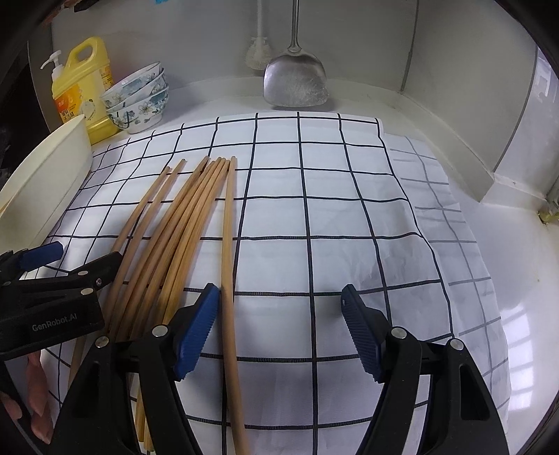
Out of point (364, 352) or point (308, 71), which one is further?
point (308, 71)

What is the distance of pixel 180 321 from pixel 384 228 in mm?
144

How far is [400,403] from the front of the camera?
4.0 cm

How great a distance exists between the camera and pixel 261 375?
3.76 inches

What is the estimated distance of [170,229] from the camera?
14.5 cm

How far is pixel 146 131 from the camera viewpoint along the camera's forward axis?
0.886ft

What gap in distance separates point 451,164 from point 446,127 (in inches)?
2.42

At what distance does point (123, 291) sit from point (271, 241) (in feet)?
0.364

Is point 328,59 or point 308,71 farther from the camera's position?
point 328,59

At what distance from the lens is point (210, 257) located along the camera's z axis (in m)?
0.136

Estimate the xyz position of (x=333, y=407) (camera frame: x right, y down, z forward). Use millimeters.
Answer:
(27, 87, 84)

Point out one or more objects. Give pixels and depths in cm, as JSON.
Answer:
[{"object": "checked cloth", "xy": [335, 217], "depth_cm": 15.4}]

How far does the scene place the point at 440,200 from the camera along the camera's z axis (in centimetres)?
17.2

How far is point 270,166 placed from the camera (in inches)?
7.51

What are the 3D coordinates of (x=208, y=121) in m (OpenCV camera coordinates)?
(-0.086, -0.140, 0.220)

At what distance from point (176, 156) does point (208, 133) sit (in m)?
0.044

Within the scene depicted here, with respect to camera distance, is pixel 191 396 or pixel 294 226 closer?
pixel 191 396

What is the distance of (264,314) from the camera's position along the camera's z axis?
115mm
